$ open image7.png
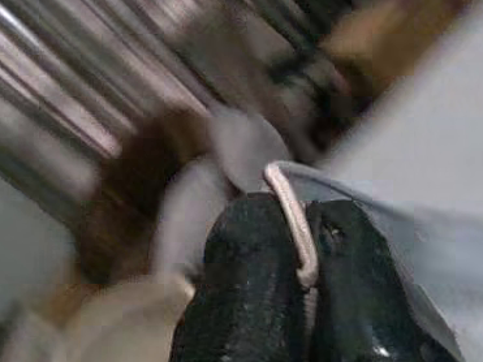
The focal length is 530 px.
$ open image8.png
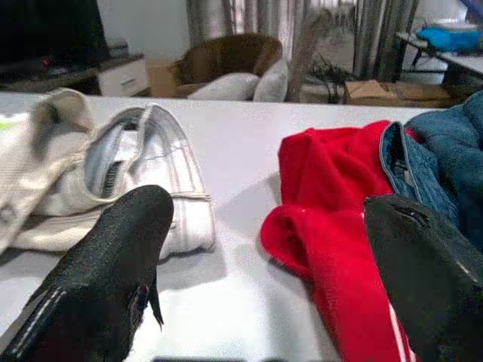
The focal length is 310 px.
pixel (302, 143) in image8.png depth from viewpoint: 0.318 meters
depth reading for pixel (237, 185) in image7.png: 1.215 meters
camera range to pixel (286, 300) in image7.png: 0.067 meters
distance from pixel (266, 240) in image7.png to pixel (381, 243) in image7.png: 0.017 meters
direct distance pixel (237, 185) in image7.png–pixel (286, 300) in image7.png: 1.147 meters
